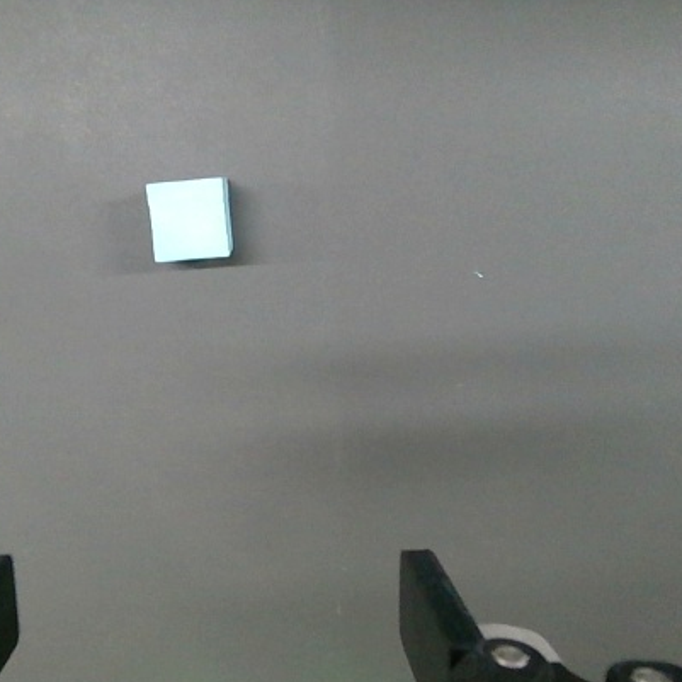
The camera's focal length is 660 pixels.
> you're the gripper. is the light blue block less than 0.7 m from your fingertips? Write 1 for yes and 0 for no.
1
